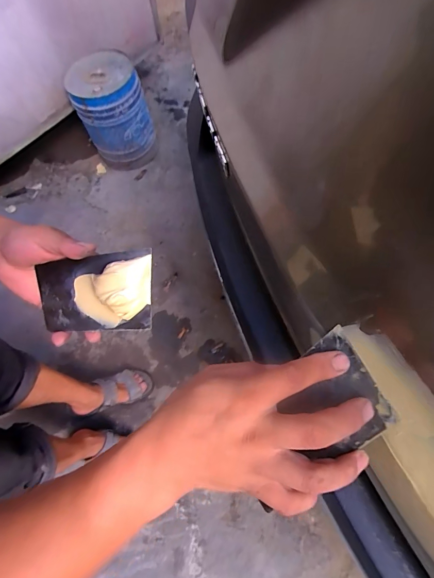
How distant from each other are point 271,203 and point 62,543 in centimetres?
49.4

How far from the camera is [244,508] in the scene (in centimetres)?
96.6

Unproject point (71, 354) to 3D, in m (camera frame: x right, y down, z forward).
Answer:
(-0.483, 0.217, 1.107)

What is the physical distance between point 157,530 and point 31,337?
28.41 inches

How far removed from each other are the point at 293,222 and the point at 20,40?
116.7cm

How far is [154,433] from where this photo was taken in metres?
0.235

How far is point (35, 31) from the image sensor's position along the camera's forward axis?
1.089 metres

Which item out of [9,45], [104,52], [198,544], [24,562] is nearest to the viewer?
[24,562]

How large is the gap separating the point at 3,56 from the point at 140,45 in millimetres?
469

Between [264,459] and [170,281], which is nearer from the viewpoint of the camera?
[264,459]

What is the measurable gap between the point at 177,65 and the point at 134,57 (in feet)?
1.198

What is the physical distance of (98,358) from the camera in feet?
3.597

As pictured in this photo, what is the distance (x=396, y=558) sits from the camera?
33.6cm

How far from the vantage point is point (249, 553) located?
2.875 feet

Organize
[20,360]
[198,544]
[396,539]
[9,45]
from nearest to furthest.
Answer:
[396,539] → [20,360] → [198,544] → [9,45]

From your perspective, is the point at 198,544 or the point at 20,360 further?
the point at 198,544

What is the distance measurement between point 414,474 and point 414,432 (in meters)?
0.031

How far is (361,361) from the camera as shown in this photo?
24.0 centimetres

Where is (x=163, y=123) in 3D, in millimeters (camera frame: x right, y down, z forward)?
(-248, -762, 1529)

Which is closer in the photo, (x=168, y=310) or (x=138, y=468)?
(x=138, y=468)

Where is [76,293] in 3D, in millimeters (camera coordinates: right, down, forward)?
(-137, 5, 324)

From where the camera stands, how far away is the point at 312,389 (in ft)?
0.839

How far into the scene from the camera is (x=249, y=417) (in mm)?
221
